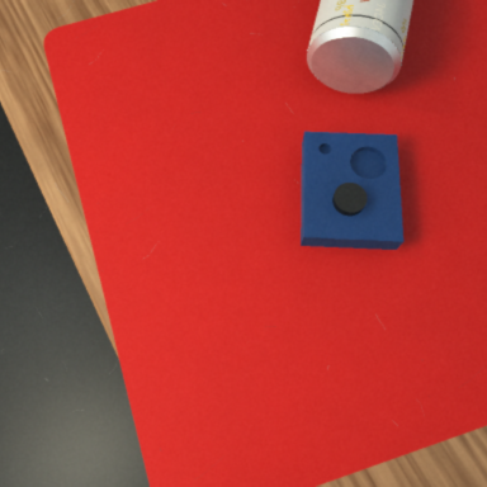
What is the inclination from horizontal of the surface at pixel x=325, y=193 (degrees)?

1

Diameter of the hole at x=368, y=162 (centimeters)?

2.5

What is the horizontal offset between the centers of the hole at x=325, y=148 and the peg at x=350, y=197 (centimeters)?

4.2

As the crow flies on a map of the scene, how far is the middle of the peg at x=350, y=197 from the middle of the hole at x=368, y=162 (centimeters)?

3.3

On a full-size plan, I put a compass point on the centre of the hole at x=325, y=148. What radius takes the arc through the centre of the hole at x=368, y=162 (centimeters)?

3.1

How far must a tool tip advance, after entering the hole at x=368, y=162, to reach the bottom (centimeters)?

0.5

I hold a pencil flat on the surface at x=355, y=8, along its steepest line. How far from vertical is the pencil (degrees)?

77

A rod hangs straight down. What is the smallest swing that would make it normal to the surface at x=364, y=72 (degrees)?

90

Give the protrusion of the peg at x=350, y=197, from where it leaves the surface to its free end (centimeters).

0.6

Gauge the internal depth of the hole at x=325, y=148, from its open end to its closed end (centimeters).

0.4

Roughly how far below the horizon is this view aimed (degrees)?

71

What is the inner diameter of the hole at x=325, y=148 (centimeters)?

0.9

